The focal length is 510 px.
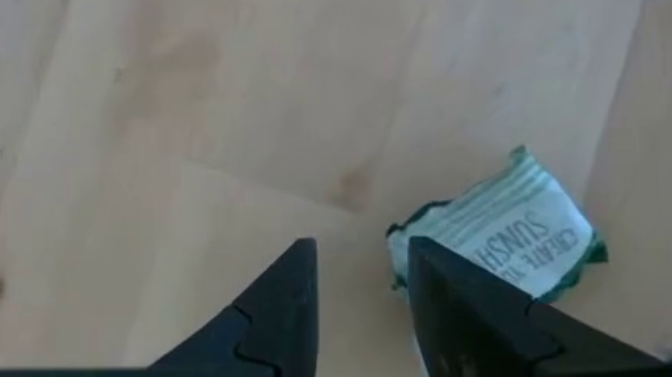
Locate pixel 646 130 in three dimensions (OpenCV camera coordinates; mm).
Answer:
(69, -13, 115)

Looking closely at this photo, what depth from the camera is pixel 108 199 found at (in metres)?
0.126

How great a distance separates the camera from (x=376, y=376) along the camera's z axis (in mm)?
118

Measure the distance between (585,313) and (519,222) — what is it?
27 mm

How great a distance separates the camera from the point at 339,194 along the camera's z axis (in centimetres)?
12.1

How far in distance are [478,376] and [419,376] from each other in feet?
0.153

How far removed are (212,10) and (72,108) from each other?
1.77 inches

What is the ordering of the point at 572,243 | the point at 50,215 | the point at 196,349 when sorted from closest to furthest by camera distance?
the point at 196,349 < the point at 572,243 < the point at 50,215

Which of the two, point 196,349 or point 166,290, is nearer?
point 196,349

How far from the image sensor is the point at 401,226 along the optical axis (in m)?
0.117

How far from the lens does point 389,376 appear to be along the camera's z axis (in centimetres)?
11.8

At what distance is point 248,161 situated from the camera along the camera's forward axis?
123 mm

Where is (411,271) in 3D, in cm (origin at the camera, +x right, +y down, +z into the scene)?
(1.5, 1.6, 10.2)

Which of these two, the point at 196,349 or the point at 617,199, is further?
the point at 617,199

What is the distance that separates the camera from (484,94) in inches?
4.66

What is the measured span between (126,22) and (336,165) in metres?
0.067

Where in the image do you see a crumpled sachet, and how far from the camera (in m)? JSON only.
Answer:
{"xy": [508, 229], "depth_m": 0.106}

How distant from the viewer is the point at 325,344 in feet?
0.391
